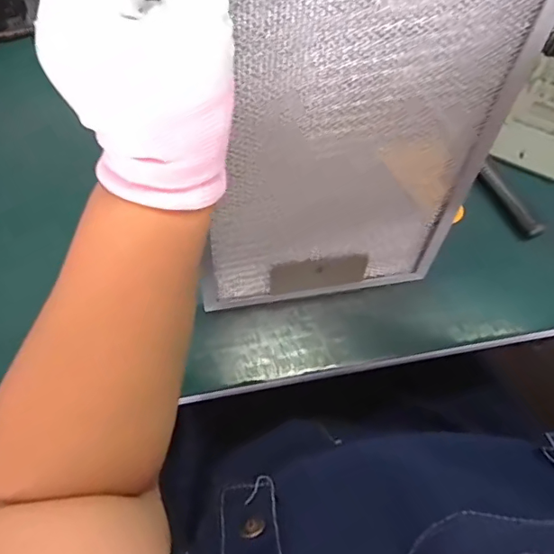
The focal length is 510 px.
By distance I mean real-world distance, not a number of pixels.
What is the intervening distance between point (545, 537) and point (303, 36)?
0.781 feet

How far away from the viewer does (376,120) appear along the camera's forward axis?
0.313 m

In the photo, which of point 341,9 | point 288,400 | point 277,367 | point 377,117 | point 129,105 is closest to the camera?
point 129,105

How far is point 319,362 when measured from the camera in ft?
1.508

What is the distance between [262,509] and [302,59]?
23.2 centimetres

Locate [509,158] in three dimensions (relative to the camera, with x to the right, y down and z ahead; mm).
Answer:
(241, -127, 554)

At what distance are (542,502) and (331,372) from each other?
22.9 centimetres

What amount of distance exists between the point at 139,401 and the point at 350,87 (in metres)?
0.209

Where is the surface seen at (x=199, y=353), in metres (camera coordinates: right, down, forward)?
(-0.073, 0.067, 0.468)

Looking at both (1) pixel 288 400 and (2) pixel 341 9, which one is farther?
(1) pixel 288 400

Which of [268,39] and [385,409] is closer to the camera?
[268,39]

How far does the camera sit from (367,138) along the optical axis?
0.328 meters

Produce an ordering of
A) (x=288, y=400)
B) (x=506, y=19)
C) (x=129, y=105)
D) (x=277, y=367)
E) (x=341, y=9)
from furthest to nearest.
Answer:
1. (x=288, y=400)
2. (x=277, y=367)
3. (x=506, y=19)
4. (x=341, y=9)
5. (x=129, y=105)

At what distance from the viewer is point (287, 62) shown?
26.4 cm

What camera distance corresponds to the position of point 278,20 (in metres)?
0.241

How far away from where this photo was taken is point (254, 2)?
0.749ft

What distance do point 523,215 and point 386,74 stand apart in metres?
0.296

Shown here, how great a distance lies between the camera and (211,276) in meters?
0.433

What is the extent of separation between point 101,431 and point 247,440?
29.2 cm

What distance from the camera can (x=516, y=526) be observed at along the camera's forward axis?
0.701 feet

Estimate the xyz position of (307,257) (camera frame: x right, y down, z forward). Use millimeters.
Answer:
(23, -19, 433)

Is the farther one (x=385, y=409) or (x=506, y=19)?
(x=385, y=409)

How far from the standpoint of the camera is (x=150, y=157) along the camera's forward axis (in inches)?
8.32
